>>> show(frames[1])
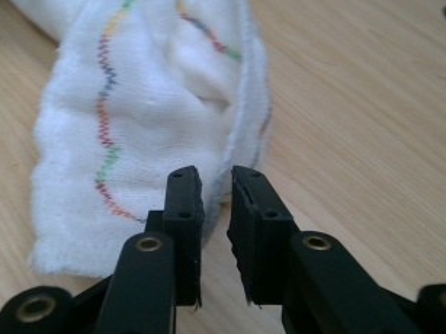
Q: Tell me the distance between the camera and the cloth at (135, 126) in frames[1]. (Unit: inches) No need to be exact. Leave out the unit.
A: 4
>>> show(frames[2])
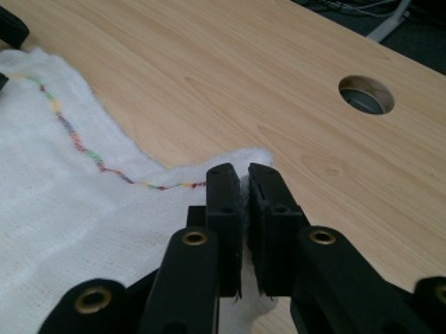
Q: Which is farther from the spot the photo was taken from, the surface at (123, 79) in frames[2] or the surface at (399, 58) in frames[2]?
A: surface at (399, 58) in frames[2]
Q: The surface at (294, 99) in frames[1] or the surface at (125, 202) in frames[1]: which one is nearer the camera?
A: surface at (125, 202) in frames[1]
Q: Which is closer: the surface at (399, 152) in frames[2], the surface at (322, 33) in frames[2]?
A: surface at (399, 152) in frames[2]
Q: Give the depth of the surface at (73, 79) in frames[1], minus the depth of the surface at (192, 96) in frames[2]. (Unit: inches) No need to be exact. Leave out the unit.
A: -5
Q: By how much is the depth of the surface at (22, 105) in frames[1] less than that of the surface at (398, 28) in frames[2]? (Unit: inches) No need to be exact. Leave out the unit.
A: 58
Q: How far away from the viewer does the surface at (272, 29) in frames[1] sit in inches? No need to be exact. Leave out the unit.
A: 9
